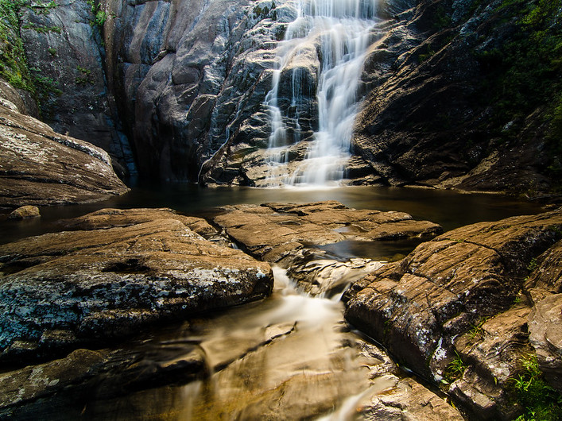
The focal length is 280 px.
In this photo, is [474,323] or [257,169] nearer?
[474,323]

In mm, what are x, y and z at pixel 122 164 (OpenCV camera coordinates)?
(-19553, -5639, 35110)

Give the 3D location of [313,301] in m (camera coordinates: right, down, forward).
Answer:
(0.54, 1.48, 4.57)

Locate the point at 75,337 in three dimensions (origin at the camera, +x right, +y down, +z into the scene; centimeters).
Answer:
(-243, 151, 337)

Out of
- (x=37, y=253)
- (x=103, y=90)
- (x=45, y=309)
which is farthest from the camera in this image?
(x=103, y=90)

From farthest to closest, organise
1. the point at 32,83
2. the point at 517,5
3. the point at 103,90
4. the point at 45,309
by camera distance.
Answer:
the point at 103,90, the point at 32,83, the point at 517,5, the point at 45,309

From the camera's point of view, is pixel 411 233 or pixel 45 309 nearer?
pixel 45 309

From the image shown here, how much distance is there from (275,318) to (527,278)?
3.21 meters

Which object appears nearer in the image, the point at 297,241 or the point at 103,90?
the point at 297,241

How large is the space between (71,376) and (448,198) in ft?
45.3

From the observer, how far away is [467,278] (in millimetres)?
3247

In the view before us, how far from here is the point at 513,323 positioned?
2.61 metres

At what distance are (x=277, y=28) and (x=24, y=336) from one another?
3168 centimetres

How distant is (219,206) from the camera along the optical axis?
13285 millimetres

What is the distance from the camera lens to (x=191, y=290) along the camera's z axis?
407 centimetres

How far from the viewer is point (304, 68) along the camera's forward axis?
23.2m

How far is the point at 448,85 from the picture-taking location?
1761cm

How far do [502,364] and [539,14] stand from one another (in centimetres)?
1344

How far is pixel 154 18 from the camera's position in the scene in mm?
34210

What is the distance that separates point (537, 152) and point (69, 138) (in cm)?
2533

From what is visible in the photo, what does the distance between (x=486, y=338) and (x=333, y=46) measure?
27.2 metres

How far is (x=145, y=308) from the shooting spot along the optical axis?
3743 millimetres

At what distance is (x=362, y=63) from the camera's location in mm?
22624
